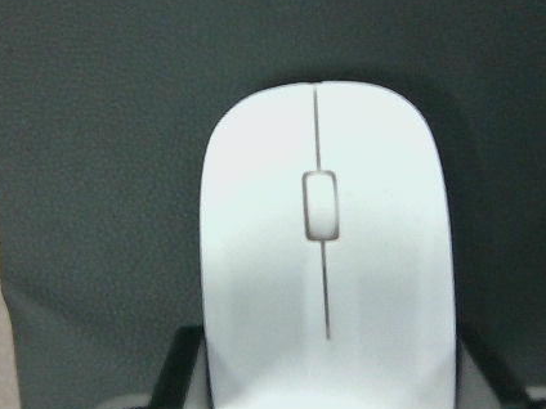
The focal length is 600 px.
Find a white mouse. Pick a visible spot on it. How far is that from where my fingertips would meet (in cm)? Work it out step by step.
Where the fingertips would meet: at (326, 354), depth ≈ 16.0 cm
White mouse: at (329, 274), depth ≈ 13.7 cm
Ahead = object depth − fingertip depth = 13.7 − 16.0 = -2.3 cm
Right of the fingertips ≈ -0.1 cm
Down from the fingertips ≈ -2.7 cm
Straight-line distance = √(ahead² + right² + down²) = √((-2.3)² + (-0.1)² + (-2.7)²) = 3.5 cm
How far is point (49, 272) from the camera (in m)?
0.17
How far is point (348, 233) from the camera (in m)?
0.14
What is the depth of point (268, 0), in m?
0.15
